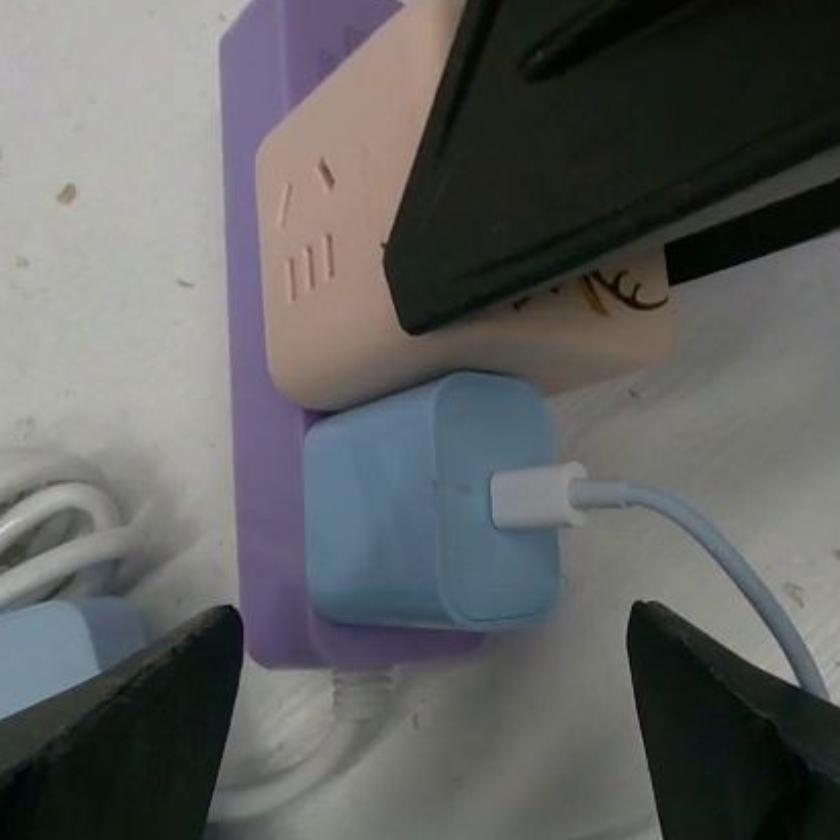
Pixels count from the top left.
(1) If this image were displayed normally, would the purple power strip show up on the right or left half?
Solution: Left.
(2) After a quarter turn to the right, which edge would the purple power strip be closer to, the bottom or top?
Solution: Top.
